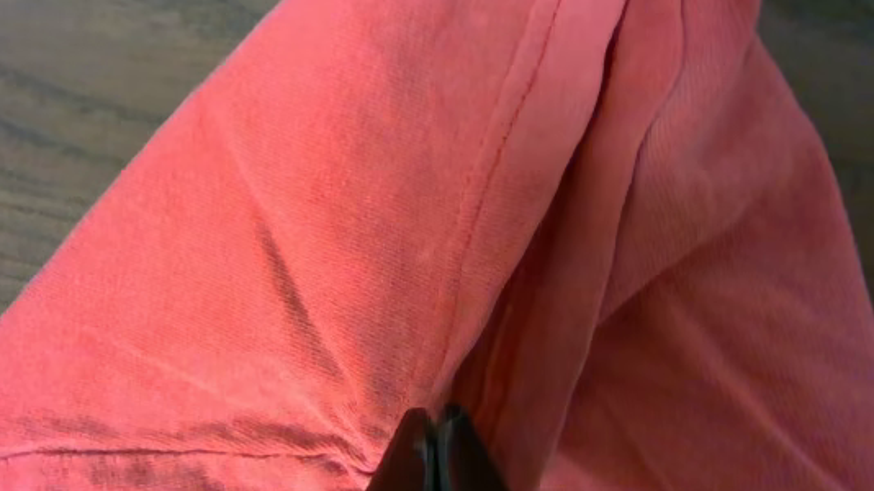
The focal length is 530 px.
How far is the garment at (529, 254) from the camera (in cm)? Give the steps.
Real size ≈ 16.5 cm
Edges: (56, 253), (857, 255)
Apparent size = sqrt((857 - 56)^2 + (255 - 253)^2) = 801 px
Depth = focal length * real size / apparent size = 530 * 16.5 / 801 = 10.9 cm
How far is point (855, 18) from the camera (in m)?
0.099
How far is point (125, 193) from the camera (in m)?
0.120
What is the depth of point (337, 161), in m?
0.110
